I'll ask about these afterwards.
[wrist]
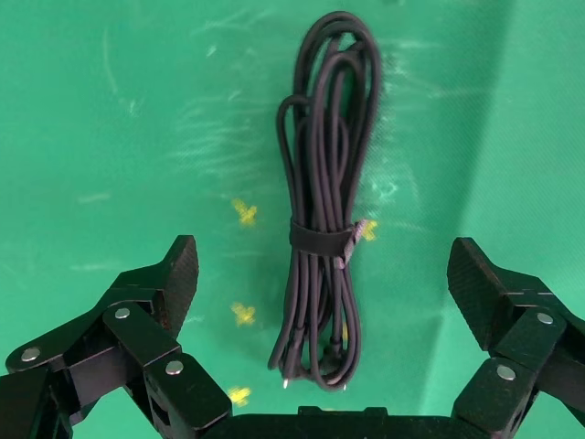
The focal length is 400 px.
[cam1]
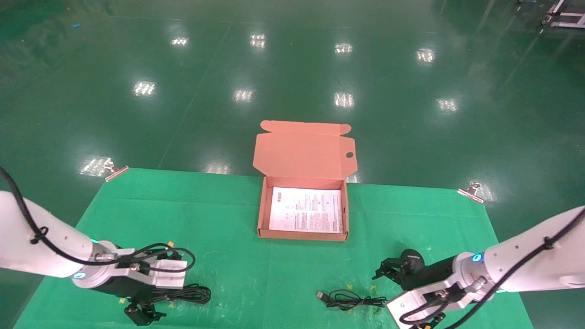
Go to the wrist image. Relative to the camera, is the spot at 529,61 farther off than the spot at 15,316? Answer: no
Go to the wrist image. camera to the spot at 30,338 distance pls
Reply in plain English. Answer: From the lens, the spot at 30,338 is about 0.251 metres away.
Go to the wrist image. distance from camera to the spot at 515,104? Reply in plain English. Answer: Looking through the camera, the spot at 515,104 is about 0.183 metres away.
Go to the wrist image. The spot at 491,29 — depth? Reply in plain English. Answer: Looking through the camera, the spot at 491,29 is about 0.176 metres away.
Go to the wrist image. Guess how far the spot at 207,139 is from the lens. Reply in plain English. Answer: The spot at 207,139 has a depth from the camera of 0.204 metres.
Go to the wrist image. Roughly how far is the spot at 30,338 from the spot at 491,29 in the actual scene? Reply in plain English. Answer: The spot at 30,338 and the spot at 491,29 sit about 0.309 metres from each other.
